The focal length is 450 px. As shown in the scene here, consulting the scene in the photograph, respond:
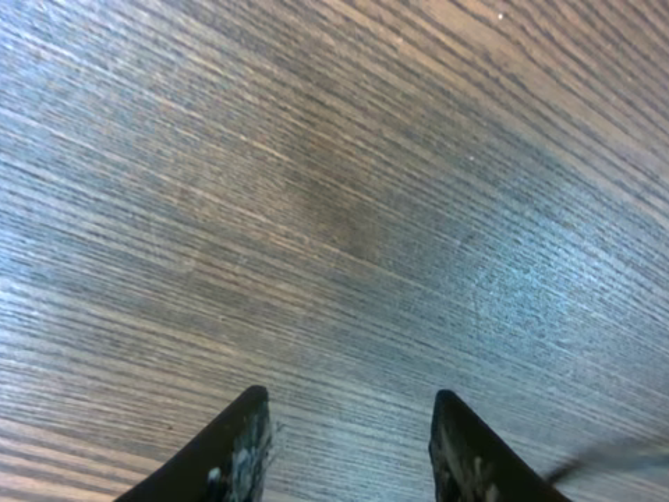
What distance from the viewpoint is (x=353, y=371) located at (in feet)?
0.409

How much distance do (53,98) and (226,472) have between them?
3.04 inches

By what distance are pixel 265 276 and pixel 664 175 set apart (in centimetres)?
11.4

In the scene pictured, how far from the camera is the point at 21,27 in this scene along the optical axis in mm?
86

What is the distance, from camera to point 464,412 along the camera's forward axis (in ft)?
0.261

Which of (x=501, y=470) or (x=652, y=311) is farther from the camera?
(x=652, y=311)

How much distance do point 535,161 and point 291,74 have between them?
0.065 meters

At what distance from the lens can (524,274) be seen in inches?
4.90

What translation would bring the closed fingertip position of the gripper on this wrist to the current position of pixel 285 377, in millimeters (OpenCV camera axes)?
(-17, 0, 26)

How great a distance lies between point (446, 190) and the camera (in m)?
0.112

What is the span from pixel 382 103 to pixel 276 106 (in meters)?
0.024

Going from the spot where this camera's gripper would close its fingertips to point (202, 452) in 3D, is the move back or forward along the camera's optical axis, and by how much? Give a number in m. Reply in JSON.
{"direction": "back", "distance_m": 0.029}

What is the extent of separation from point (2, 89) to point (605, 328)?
0.166 m

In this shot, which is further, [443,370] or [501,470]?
[443,370]

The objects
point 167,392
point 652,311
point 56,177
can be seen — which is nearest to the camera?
point 56,177

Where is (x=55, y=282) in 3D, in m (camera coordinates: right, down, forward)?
(-0.062, 0.007, 0.102)

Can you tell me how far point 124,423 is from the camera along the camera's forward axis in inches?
4.61

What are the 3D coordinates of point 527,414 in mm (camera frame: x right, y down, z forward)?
(63, 53, 143)

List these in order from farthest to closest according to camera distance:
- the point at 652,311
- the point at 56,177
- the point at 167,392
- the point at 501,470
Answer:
the point at 652,311
the point at 167,392
the point at 56,177
the point at 501,470

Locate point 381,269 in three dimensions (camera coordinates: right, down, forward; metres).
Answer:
(0.012, 0.005, 0.116)

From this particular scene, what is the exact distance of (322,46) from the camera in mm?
96

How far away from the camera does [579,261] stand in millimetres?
127

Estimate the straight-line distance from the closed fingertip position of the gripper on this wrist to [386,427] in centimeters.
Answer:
4.5

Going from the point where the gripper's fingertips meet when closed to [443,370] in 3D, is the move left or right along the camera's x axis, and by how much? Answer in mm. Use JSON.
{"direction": "right", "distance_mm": 28}

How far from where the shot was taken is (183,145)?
98 mm

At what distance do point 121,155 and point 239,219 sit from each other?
2.7 cm
